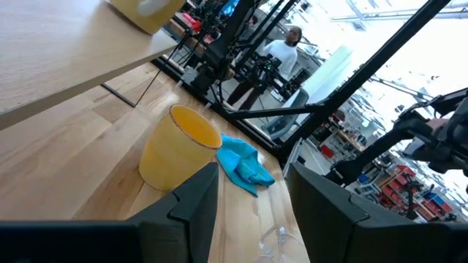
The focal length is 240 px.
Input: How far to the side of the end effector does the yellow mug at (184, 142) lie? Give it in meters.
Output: The TCP must translate sideways to align with the yellow mug at (184, 142), by 0.074 meters left.
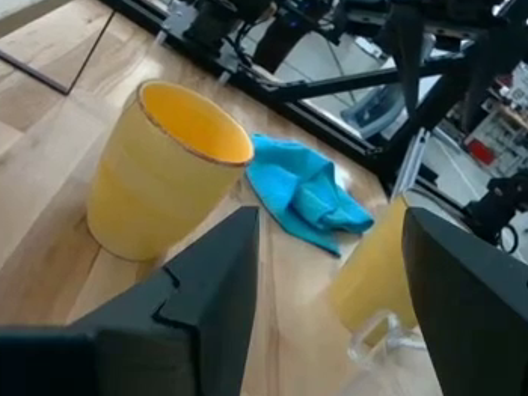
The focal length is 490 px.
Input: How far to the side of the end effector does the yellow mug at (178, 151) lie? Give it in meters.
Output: The TCP must translate sideways to align with the yellow mug at (178, 151), by 0.079 meters left.
